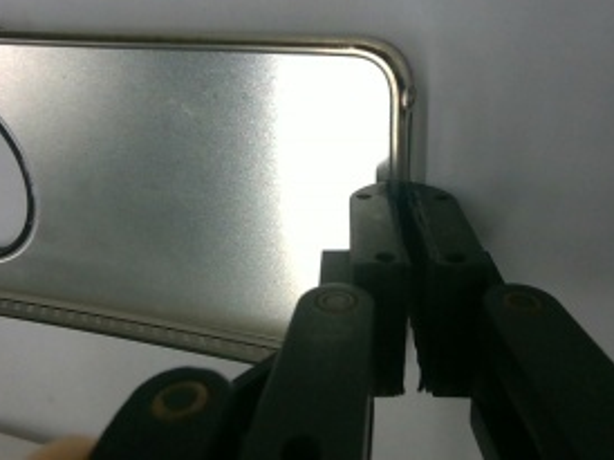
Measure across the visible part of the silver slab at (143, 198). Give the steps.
Physical size: about 7.6 cm
Edge pixels: (140, 337), (147, 41)
Size in pixels = sqrt((147 - 140)^2 + (337 - 41)^2) = 296 px
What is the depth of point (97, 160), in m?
0.123
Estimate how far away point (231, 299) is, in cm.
11.4
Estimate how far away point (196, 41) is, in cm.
10.5
